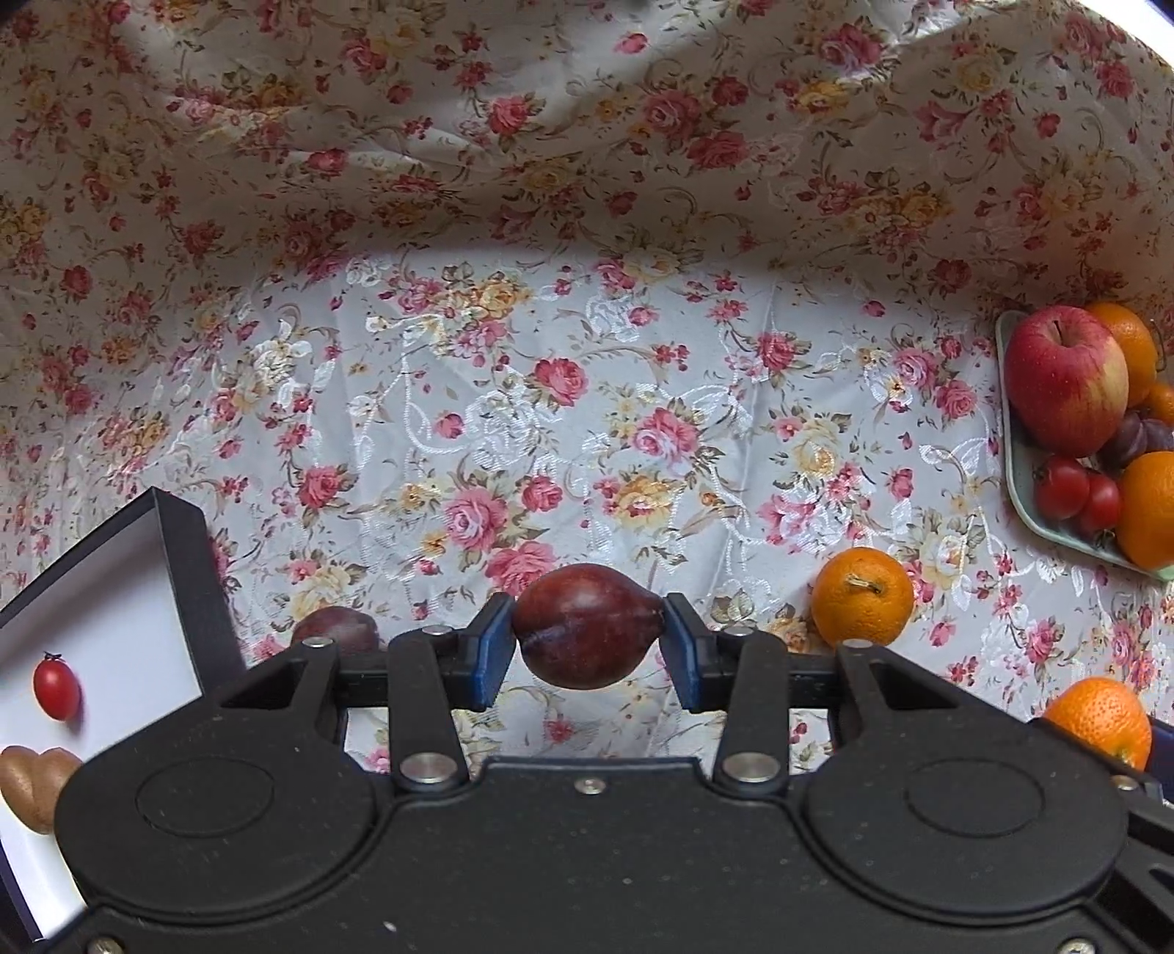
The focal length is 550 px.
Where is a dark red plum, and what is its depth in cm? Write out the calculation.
Location: (588, 626)
Edges: (524, 591), (640, 663)
Apparent size = sqrt((640 - 524)**2 + (663 - 591)**2) = 137 px
Real size ~ 3.5 cm
Distance from the camera = focal length * real size / apparent size = 550 * 3.5 / 137 = 14.1 cm
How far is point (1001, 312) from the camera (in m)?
0.26
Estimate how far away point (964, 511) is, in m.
0.22
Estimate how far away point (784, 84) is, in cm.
19.2
